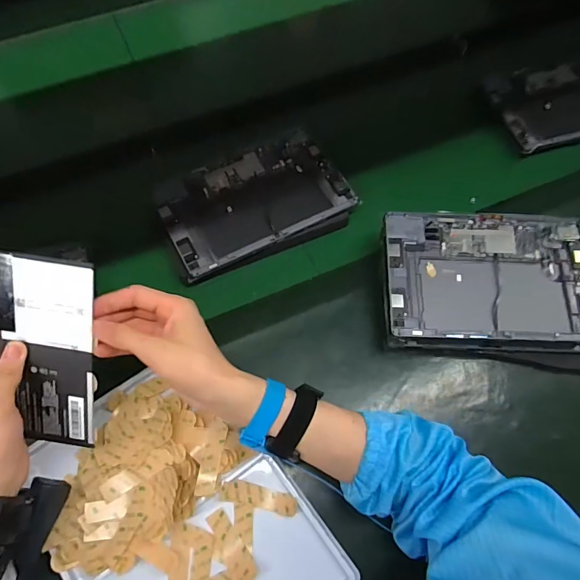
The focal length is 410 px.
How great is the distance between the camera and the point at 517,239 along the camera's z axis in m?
0.540

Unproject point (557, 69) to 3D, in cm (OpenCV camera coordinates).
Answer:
(45.9, -37.3, 75.1)

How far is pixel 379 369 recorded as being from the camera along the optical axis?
0.500 m

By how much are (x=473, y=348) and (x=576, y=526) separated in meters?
0.232

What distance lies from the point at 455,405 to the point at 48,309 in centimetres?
44.9

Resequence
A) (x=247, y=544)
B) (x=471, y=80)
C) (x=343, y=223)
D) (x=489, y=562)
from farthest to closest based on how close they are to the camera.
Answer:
(x=471, y=80) → (x=343, y=223) → (x=247, y=544) → (x=489, y=562)

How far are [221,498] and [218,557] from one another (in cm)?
5.8

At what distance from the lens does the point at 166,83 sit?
75.9 centimetres

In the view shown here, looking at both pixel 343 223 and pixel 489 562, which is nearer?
pixel 489 562

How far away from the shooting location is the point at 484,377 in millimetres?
496

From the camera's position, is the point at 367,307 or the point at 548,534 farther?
the point at 367,307

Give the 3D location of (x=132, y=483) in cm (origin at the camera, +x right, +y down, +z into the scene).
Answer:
(-16.9, 20.8, 41.8)

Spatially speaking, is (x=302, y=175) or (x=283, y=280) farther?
(x=302, y=175)

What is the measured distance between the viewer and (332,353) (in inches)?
19.74

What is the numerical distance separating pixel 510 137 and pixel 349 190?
0.975 feet

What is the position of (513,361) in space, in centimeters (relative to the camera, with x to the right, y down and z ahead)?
(27.3, 9.0, 49.7)

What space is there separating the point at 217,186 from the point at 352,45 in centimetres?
40.1

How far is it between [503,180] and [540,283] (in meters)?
0.197

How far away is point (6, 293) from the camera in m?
0.353

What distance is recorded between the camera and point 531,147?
658 millimetres

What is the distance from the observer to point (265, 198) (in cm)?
59.3

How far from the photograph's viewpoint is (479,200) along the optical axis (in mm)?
623

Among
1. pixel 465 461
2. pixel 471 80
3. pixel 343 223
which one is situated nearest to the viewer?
pixel 465 461
